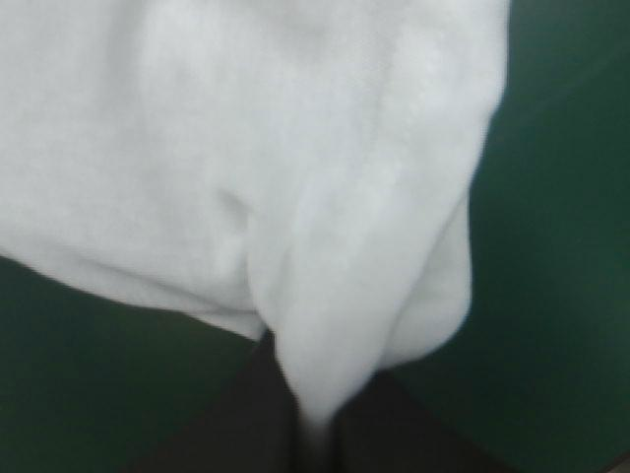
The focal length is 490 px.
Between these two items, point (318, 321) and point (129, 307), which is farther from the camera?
point (129, 307)

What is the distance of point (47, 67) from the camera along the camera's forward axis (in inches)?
3.63

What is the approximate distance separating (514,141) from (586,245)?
2.9 centimetres

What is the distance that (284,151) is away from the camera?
8.9cm

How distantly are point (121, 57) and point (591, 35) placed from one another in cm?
8.6

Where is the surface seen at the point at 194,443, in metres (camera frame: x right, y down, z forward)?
(-0.015, 0.030, 0.064)

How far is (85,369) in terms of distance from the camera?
0.116 metres

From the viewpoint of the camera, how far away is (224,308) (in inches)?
4.16

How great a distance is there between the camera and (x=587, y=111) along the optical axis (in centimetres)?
9.3

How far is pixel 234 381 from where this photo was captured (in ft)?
0.271

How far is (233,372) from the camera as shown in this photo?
0.117m

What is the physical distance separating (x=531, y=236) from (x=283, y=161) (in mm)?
55

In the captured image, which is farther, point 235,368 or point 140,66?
point 235,368

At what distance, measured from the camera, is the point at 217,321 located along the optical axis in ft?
0.366

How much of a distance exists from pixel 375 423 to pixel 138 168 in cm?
6.4

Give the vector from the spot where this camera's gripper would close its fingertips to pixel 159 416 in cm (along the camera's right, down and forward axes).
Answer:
(-3.9, 1.9, 0.1)

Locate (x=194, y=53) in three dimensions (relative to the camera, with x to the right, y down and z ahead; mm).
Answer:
(-22, -29, 91)

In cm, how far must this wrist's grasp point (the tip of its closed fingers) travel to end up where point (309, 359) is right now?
3.6

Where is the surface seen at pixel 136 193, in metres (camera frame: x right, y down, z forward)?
(-0.035, -0.004, 0.097)

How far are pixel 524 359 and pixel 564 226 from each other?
3.4 cm

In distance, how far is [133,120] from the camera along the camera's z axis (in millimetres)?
95

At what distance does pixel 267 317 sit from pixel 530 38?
7.1cm

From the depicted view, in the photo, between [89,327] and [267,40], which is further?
[89,327]

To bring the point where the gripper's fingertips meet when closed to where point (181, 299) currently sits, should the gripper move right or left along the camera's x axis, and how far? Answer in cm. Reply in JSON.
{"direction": "left", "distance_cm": 3.0}
